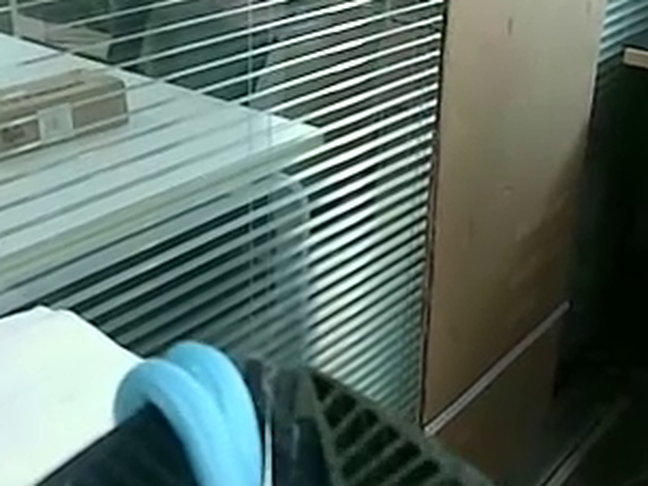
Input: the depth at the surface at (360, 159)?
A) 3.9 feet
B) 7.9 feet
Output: A
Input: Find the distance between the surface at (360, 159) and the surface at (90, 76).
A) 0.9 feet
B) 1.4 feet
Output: B
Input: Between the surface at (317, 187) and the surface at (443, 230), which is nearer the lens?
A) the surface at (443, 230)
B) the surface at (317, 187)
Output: B
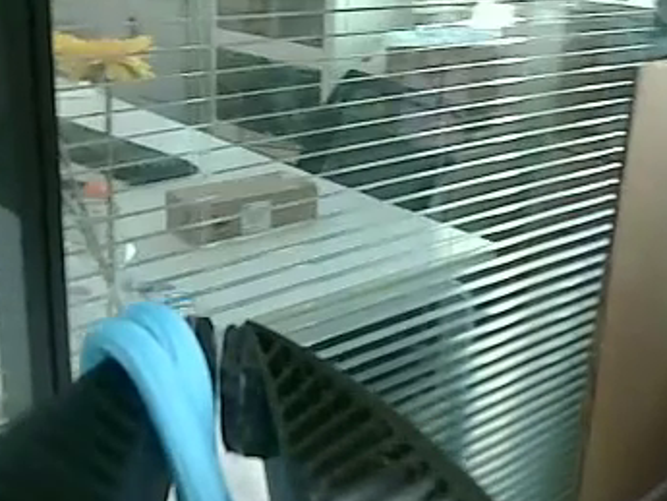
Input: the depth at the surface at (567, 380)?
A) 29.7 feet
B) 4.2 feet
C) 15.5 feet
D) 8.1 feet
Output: B
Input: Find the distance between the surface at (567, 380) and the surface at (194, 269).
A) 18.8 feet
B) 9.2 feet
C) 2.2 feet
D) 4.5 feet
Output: C
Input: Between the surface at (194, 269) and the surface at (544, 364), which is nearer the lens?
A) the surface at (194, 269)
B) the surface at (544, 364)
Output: A
